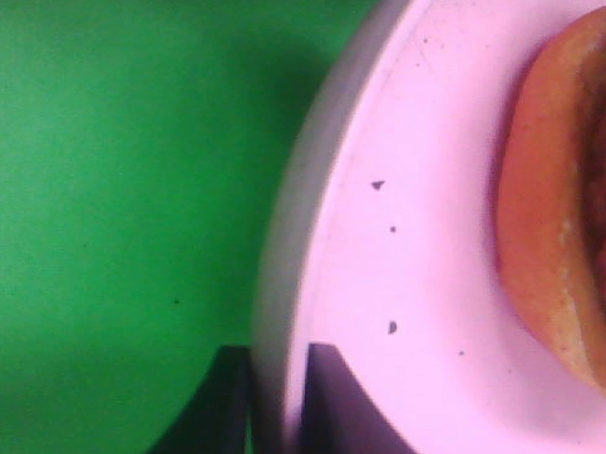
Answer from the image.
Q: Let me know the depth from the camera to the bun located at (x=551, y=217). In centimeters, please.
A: 15.0cm
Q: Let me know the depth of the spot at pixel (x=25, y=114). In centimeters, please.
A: 17.5cm
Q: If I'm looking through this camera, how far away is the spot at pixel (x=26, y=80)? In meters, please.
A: 0.175m
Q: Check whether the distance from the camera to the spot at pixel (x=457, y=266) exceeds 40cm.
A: no
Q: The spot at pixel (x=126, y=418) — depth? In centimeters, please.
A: 21.2cm
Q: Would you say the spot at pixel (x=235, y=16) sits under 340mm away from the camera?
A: yes
